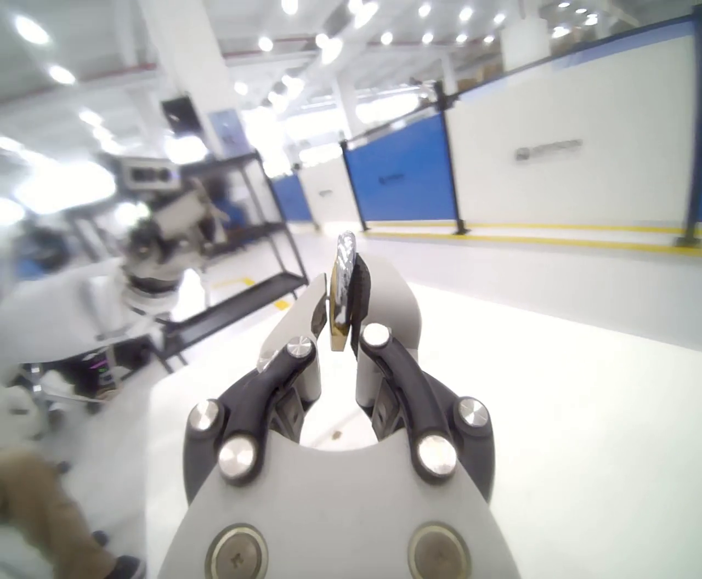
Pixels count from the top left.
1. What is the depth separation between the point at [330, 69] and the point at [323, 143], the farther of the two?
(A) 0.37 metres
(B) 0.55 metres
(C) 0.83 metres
C
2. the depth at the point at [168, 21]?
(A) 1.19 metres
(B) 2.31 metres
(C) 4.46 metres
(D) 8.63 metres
B
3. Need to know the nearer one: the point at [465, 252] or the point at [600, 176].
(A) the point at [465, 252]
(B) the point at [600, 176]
B
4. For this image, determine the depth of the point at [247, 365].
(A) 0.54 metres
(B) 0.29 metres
A
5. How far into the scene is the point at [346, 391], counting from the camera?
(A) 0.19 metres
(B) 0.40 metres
B
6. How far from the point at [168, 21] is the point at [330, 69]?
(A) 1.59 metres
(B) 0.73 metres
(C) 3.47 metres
C
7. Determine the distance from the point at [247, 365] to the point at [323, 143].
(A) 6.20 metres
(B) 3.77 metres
A
